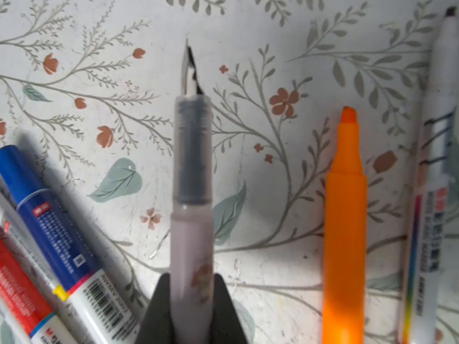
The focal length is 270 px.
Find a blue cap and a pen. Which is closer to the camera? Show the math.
Blue cap: pixel (24, 183), depth: about 14.8 cm
Pen: pixel (416, 336), depth: about 10.2 cm
Compare the depths: 10.2 < 14.8
Answer: pen
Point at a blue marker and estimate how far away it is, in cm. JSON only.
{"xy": [98, 304], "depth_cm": 13.2}
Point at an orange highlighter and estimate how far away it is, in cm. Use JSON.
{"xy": [346, 179], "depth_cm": 10.7}
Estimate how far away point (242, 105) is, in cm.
13.1
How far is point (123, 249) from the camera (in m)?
0.147
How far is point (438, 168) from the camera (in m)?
0.101
